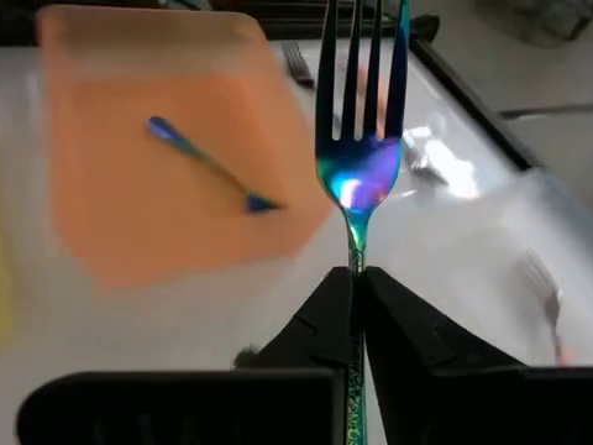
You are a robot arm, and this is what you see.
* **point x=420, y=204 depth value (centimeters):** 39
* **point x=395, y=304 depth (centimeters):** 8
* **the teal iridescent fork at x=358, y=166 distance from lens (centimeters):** 10
